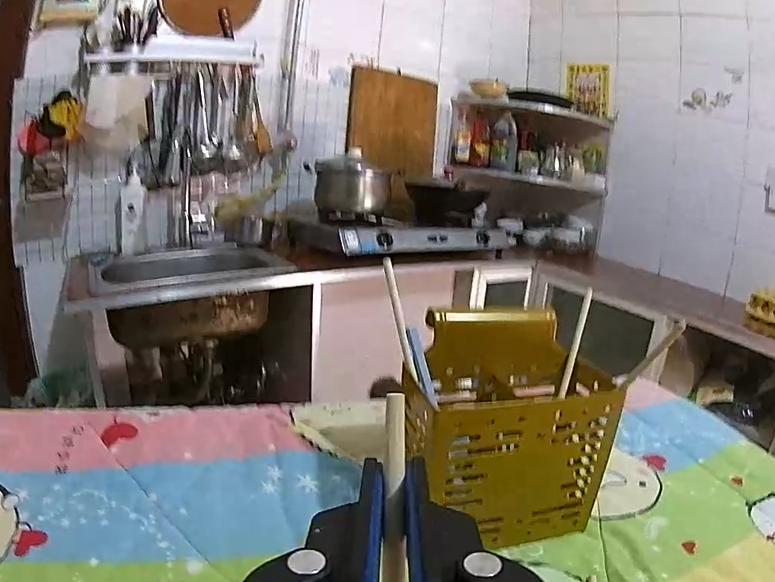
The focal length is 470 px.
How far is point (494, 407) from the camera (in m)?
0.28
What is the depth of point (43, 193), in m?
0.97
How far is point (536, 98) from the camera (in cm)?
177.7
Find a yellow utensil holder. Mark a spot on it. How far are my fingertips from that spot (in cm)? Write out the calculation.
Where the fingertips would meet: pixel (392, 480), depth ~ 13.1 cm
Yellow utensil holder: pixel (513, 455), depth ~ 30.1 cm
Ahead = object depth - fingertip depth = 30.1 - 13.1 = 17.0 cm
Right of the fingertips ~ 8.0 cm
Down from the fingertips ~ 3.0 cm
Total distance = sqrt(ahead**2 + right**2 + down**2) = sqrt(17.0**2 + 8.0**2 + 3.0**2) = 19.0 cm
